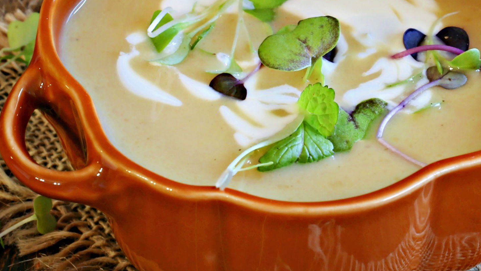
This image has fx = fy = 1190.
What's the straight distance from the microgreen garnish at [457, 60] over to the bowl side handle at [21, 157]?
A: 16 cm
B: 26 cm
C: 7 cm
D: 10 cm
D
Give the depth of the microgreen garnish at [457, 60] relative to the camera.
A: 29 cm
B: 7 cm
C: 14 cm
A
